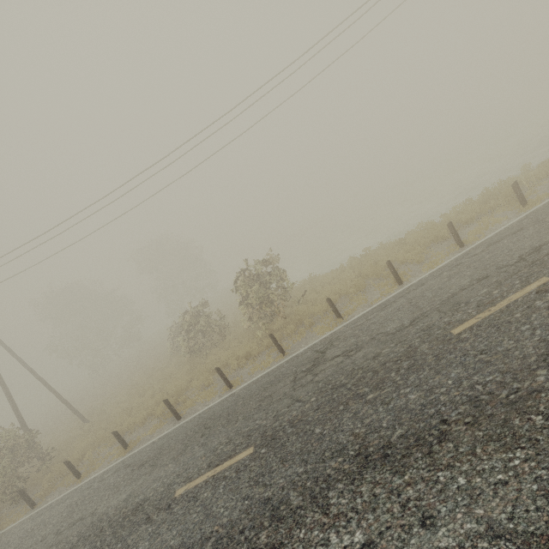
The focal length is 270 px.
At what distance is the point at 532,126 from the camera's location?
937 inches

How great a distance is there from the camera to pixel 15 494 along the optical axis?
13.9 m

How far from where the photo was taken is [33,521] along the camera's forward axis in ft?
33.0

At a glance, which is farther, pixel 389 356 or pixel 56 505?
pixel 56 505

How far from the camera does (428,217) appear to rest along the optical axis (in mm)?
17281

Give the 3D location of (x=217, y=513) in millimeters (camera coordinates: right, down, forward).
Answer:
(-1106, 4634, 5324)

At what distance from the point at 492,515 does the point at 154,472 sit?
8334 mm

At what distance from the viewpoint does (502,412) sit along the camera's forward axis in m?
3.97

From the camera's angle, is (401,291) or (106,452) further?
(106,452)

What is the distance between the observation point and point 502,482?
330 cm

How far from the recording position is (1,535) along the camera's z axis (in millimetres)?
10719

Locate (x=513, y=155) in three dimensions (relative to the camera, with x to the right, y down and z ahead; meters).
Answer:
(16.20, -8.05, 18.61)

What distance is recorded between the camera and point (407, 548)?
327 cm

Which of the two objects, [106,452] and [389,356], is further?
[106,452]

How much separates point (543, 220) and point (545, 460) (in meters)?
7.59

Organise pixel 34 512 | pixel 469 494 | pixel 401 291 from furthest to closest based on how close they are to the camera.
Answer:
pixel 34 512 > pixel 401 291 > pixel 469 494

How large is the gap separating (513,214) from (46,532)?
62.0 ft

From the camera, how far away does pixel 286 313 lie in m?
14.8

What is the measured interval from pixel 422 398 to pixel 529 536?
7.08ft

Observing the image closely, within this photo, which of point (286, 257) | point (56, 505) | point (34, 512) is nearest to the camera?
point (56, 505)
